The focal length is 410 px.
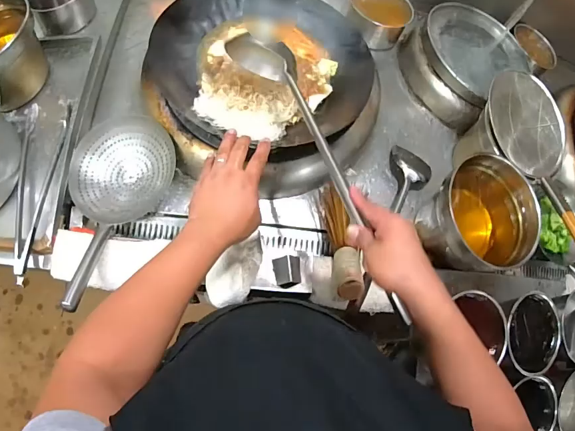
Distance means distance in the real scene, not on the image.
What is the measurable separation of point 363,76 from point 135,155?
1.687 feet

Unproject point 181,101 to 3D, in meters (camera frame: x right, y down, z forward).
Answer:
(-0.198, -0.220, 0.742)

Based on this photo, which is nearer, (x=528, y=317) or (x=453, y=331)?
(x=453, y=331)

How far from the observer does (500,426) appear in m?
0.38

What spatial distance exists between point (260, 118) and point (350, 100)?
0.19 meters

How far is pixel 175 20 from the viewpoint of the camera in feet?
2.53

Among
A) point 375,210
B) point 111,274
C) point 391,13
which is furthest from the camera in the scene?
point 391,13

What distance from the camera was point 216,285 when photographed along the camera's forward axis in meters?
0.69

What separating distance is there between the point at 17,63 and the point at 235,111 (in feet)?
1.60

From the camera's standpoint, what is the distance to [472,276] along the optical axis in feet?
2.86

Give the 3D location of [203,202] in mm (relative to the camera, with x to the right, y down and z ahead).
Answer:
(-114, -19, 556)

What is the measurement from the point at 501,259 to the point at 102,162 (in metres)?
0.93

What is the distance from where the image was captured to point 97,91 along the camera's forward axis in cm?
87.9

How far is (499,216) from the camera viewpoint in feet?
2.88

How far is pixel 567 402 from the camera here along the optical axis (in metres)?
0.80

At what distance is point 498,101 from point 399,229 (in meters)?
0.53

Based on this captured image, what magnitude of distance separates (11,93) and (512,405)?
1083 millimetres

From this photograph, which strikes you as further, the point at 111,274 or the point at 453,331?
the point at 111,274

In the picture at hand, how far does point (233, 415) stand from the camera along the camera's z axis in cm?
25.1

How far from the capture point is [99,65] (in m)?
0.87

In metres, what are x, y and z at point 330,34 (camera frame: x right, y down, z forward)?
(0.099, -0.404, 0.848)

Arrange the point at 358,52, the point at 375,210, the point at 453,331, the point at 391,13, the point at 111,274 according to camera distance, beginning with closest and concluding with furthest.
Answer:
the point at 453,331 < the point at 375,210 < the point at 111,274 < the point at 358,52 < the point at 391,13

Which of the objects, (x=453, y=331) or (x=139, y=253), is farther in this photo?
(x=139, y=253)
